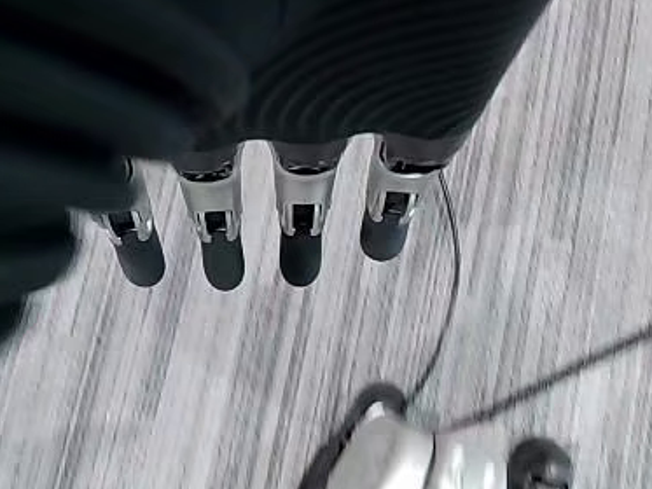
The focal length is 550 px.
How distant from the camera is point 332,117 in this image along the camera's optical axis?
0.092 meters

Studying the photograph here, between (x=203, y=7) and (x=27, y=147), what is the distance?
2.4cm

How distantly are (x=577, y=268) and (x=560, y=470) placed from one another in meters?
0.224

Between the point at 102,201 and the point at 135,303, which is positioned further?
the point at 135,303

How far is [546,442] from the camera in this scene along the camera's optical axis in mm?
619

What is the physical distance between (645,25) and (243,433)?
67.3cm

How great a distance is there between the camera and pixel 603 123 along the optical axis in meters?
0.695

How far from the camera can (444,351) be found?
0.628 meters

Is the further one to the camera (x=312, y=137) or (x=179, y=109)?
(x=312, y=137)

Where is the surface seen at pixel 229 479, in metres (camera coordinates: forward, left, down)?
(0.582, 0.105, 0.259)

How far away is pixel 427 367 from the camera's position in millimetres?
623

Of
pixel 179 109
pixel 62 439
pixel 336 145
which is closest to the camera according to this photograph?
pixel 179 109

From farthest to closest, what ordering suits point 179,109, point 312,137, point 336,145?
1. point 336,145
2. point 312,137
3. point 179,109

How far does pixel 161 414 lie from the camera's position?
0.584m

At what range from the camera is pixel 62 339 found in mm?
584

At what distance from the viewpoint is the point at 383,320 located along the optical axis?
62.6 cm

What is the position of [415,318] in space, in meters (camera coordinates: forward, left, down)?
(0.630, -0.099, 0.084)

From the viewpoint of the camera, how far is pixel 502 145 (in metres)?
0.678

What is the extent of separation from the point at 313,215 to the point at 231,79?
0.105 meters

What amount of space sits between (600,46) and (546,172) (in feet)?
0.549

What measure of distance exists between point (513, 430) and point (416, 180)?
555 mm

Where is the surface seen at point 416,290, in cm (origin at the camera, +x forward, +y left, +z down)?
(63.5, -10.1, 5.3)

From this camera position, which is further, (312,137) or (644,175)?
(644,175)
